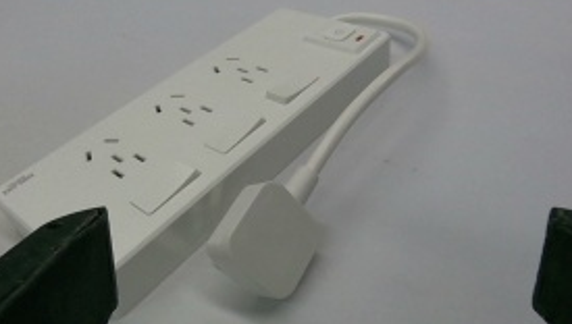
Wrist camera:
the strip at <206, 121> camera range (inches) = 9
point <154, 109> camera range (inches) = 9
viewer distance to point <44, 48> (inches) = 14
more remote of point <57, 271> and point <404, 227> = point <404, 227>
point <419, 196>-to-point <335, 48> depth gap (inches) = 2
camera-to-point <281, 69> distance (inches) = 10
